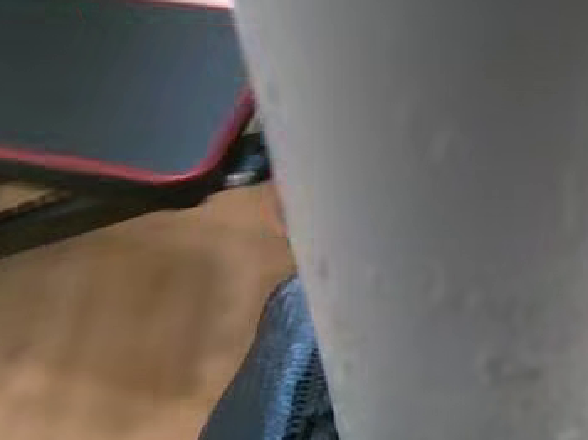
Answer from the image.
Question: How far does the camera sit from the point at (187, 360)?
Answer: 94.5 centimetres.

Question: What's the distance to the point at (17, 393) from the camera position?
Answer: 94.3 centimetres.

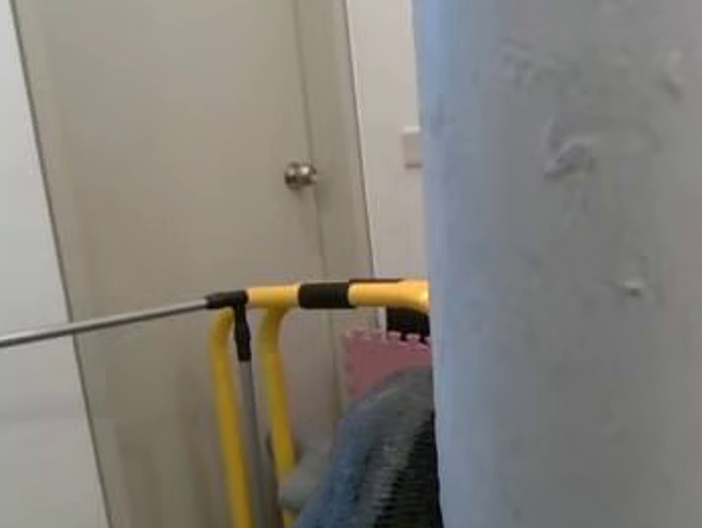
Question: How far does the camera sit from the point at (394, 484)?
Answer: 6.9 centimetres.

Question: What's the distance to the point at (461, 141) from the camera position?
Answer: 6.0 centimetres.

